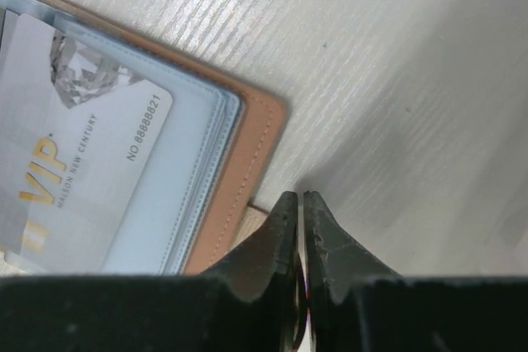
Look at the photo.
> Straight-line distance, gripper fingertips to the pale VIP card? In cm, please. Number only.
8.0
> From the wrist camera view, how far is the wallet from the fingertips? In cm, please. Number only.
3.5
